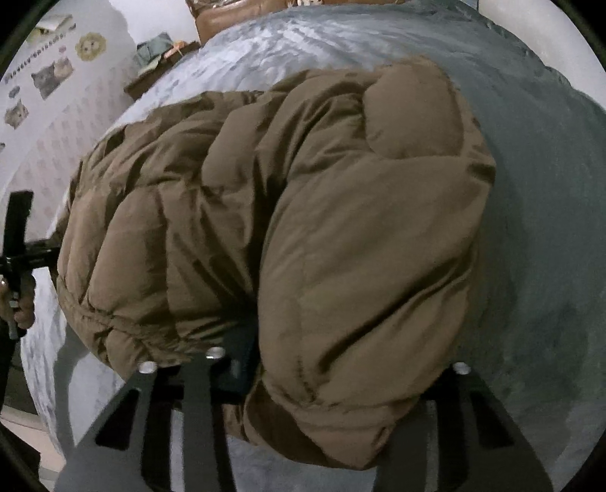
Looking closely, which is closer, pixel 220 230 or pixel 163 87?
pixel 220 230

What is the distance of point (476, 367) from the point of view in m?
0.097

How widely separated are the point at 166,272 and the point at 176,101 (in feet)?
1.963

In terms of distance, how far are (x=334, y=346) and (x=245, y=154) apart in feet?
0.366

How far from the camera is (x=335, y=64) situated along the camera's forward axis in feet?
1.041

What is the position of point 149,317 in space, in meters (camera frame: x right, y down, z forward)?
(-0.097, 0.042, 0.115)

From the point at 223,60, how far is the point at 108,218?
2.600 ft

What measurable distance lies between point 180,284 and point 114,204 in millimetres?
118

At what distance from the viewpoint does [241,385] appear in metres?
0.064

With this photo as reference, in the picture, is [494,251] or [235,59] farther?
[235,59]

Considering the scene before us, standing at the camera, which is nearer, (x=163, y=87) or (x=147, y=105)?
(x=147, y=105)

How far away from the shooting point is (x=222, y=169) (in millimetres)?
125

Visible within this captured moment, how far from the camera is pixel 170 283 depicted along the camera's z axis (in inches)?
4.62

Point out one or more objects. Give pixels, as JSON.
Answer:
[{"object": "grey bed cover", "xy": [548, 226]}, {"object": "black handle", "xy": [14, 265]}, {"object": "cluttered bedside stand", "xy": [159, 52]}]

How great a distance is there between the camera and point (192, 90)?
0.461 meters

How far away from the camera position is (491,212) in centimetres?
13.6

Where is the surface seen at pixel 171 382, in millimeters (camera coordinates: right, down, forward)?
(-47, 47, 61)

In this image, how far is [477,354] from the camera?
0.328 feet
